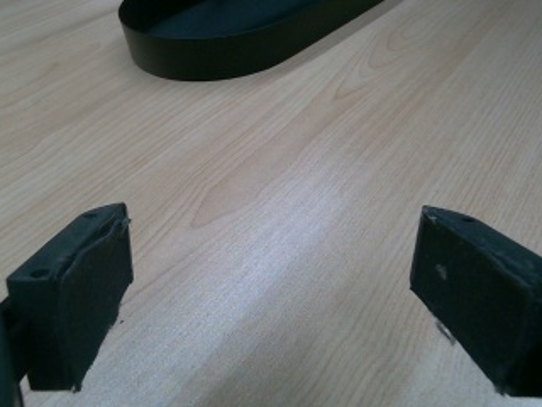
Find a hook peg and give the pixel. no hook peg in view
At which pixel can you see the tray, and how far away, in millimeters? (x=215, y=51), 244 mm
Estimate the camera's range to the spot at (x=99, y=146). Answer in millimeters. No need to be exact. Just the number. 214
